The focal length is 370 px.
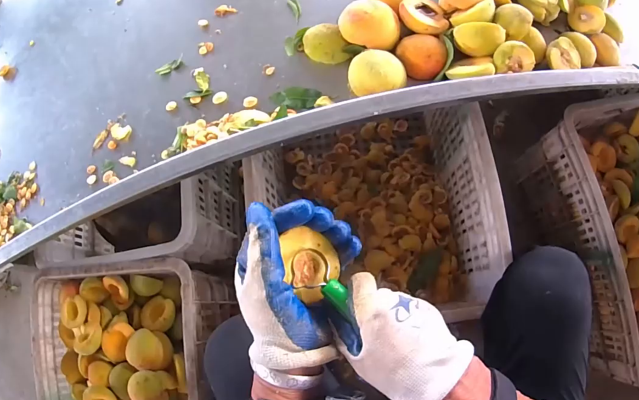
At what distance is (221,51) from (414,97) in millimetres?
259

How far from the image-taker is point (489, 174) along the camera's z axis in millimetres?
514

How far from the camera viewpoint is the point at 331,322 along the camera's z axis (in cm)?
28.7

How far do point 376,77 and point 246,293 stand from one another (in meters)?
0.255

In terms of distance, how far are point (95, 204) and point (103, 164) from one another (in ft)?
0.305

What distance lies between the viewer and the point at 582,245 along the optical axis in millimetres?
569

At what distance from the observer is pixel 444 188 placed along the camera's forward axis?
708mm

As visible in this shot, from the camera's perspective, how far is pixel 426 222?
2.245 ft

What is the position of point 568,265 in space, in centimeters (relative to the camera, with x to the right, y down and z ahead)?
(25.1, 5.5, 31.2)

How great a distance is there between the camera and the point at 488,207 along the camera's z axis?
0.516 meters

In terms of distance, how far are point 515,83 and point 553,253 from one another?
0.188 meters

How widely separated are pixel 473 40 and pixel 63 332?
0.774 metres

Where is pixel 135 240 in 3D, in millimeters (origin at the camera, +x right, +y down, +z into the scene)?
(-400, 72, 738)

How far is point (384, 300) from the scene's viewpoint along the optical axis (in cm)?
26.2

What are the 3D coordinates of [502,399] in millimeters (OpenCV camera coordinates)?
(131, 136, 213)

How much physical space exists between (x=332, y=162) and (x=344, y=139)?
65 mm

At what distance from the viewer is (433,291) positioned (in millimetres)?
647

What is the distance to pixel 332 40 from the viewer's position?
1.351ft
